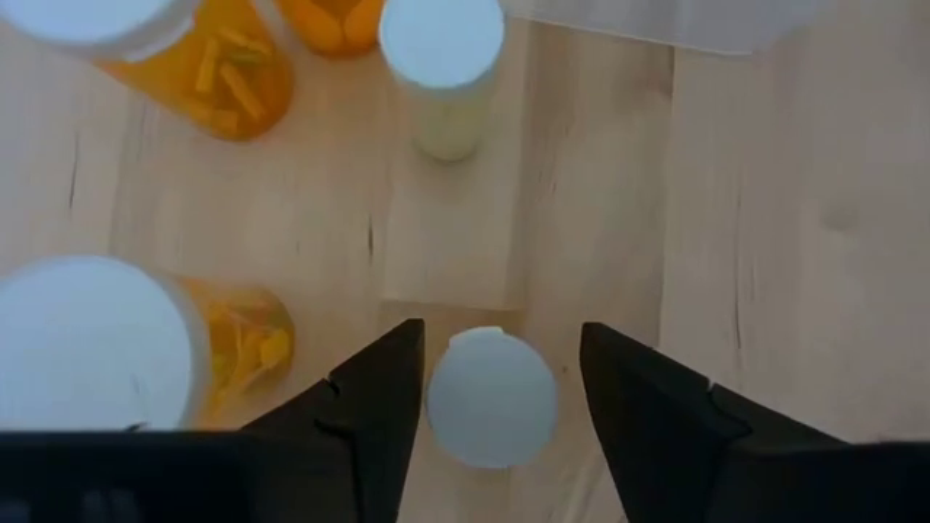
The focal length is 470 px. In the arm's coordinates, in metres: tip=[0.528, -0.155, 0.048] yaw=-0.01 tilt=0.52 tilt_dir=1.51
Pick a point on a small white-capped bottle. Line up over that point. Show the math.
Small white-capped bottle: at (491, 398)
Where the gripper would land: (511, 348)
Gap right in the picture ~ -0.007 m
Gap up in the picture ~ -0.009 m
Picture right, in the arm's axes = (cos(yaw), sin(yaw)) = (cos(-0.01), sin(-0.01)) = (1.000, -0.010)
Picture up, in the arm's axes = (-sin(yaw), cos(yaw)) = (0.010, 1.000)
Move = gap right * picture right + gap up * picture up = -0.007 * (1.000, -0.010) + (-0.009) * (0.010, 1.000) = (-0.007, -0.009) m
New position = tip + move = (0.528, -0.155) + (-0.007, -0.009) = (0.521, -0.164) m
Length of the move = sqrt((-0.007)**2 + (-0.009)**2) = 0.011 m
Lined up to begin with (within 0.02 m)? 0.011 < 0.02, so yes
